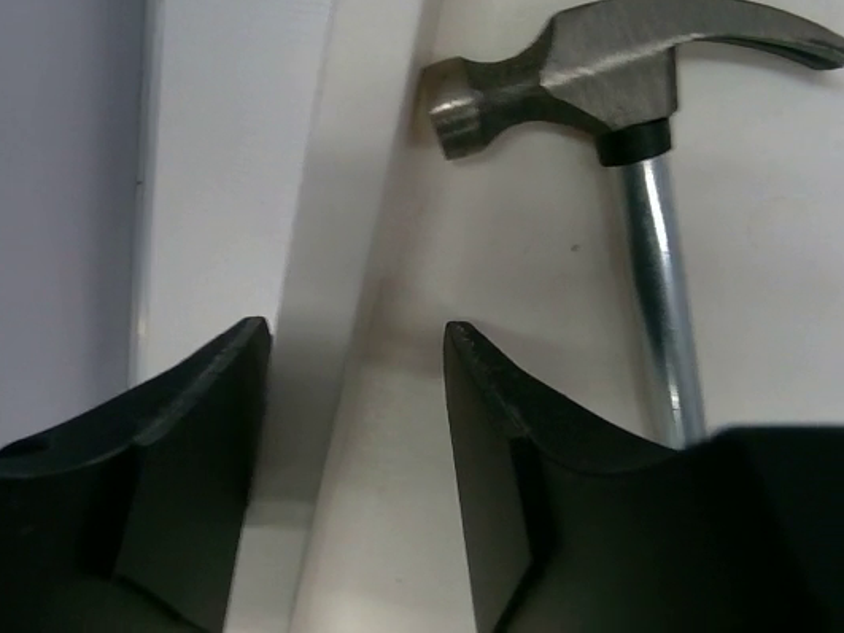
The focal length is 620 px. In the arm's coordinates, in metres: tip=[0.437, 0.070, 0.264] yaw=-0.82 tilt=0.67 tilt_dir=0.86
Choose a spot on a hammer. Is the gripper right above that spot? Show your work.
Hammer: pixel (593, 69)
Going straight down, the gripper lands at: (356, 331)
Gap right in the picture ~ 0.047 m
Gap up in the picture ~ 0.059 m
Picture right, in the arm's axes = (cos(yaw), sin(yaw)) = (cos(-0.82), sin(-0.82)) = (0.682, -0.731)
Picture up, in the arm's axes = (-sin(yaw), cos(yaw)) = (0.731, 0.682)
Move = gap right * picture right + gap up * picture up = 0.047 * (0.682, -0.731) + 0.059 * (0.731, 0.682) = (0.075, 0.006) m
New position = tip + move = (0.437, 0.070) + (0.075, 0.006) = (0.512, 0.076) m
Distance to move = sqrt(0.075**2 + 0.006**2) = 0.075 m
Lined up (within 0.02 m)? 0.075 >= 0.02, so no
